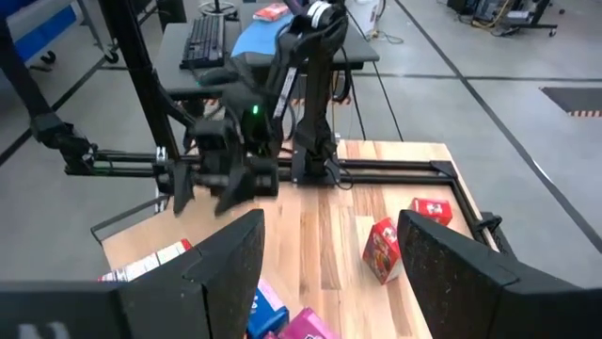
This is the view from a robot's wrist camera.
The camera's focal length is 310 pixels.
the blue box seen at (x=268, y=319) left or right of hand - left
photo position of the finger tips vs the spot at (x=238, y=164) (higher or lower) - lower
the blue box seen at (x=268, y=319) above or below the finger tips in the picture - below
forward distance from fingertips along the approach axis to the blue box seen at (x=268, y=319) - 5.1 in
